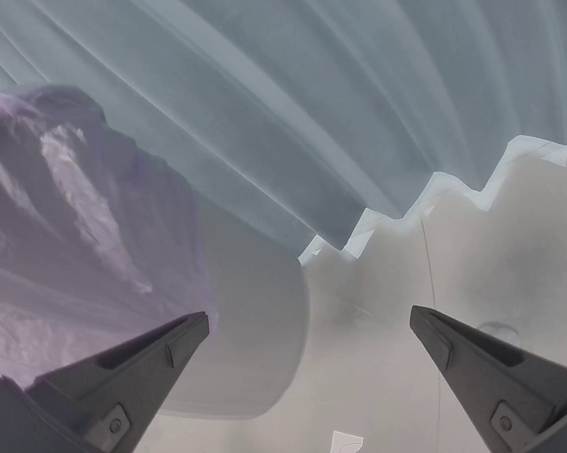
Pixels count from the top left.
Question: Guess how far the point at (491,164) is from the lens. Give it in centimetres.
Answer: 31.1

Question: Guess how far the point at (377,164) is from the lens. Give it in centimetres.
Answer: 39.9

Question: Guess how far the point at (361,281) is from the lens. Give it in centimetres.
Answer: 53.2

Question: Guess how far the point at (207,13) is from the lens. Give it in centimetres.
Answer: 23.1

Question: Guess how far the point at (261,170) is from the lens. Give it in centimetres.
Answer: 46.9

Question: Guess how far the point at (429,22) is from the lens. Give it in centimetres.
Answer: 17.9

